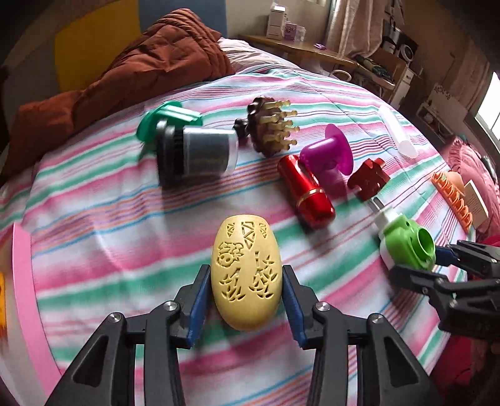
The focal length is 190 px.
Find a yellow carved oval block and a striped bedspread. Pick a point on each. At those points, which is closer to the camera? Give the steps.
Yellow carved oval block: at (245, 268), depth ≈ 10.3 cm
Striped bedspread: at (113, 244), depth ≈ 12.5 cm
Comparison: 10.3 < 12.5
Closer: yellow carved oval block
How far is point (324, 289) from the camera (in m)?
0.12
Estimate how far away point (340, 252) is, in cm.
14.2
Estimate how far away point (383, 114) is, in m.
0.29
